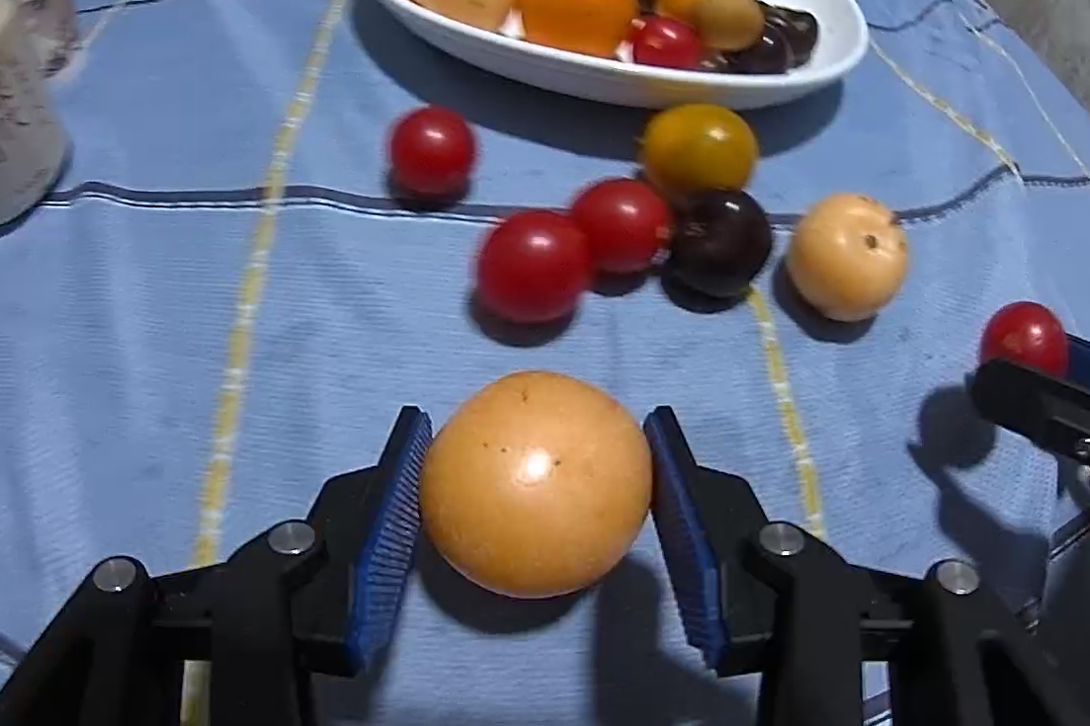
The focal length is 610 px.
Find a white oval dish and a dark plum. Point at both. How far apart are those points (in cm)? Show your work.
White oval dish: pixel (826, 0), depth ≈ 28.3 cm
Dark plum: pixel (719, 242), depth ≈ 16.5 cm
Difference in the image plane ≈ 17.9 cm
Depth difference = 28.3 − 16.5 = 11.8 cm
Total distance = √(difference in the image plane² + depth difference²) = √(17.9² + 11.8²) = 21.4 cm
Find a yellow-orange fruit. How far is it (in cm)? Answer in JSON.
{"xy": [700, 148], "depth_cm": 18.1}
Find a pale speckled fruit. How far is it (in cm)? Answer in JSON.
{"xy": [846, 257], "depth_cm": 16.3}
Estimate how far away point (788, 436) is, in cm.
15.6
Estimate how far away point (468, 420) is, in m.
0.105
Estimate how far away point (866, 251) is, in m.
0.164
